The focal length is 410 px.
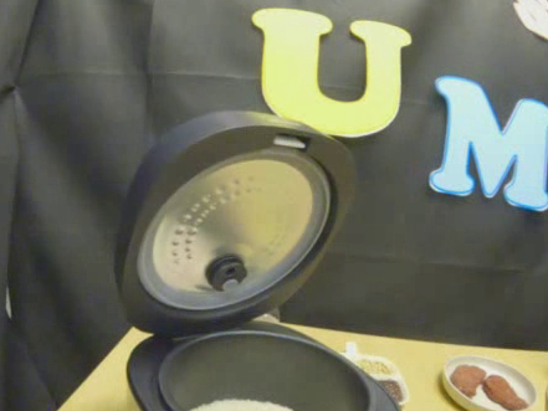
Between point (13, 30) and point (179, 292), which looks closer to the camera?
point (179, 292)

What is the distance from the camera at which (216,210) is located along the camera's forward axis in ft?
1.258

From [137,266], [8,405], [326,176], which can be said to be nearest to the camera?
[137,266]

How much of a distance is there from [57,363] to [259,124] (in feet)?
3.160

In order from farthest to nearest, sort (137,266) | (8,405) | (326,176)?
1. (8,405)
2. (326,176)
3. (137,266)

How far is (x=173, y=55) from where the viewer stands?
0.837 meters

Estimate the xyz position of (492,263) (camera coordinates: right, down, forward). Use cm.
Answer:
(54.8, 13.3, 87.1)

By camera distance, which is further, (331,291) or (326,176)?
(331,291)

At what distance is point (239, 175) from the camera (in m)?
0.366

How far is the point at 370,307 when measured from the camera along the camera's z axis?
87.7 centimetres

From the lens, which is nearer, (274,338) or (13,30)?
(274,338)

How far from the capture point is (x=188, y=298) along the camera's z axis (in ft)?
1.371

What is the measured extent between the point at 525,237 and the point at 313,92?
646 millimetres

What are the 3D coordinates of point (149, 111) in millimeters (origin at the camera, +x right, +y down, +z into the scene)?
(-268, -250, 848)

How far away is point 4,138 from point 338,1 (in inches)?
33.80

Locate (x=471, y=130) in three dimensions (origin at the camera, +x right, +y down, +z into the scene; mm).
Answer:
(469, -212, 844)

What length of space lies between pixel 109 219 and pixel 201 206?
0.580 metres

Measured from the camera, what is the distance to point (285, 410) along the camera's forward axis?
44.4cm

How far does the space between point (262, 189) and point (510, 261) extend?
2.583ft

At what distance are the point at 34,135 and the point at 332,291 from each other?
2.645 ft

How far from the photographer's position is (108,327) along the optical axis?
0.868 metres

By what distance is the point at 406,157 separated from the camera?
0.859 m

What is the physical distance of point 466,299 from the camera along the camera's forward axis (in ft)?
2.877
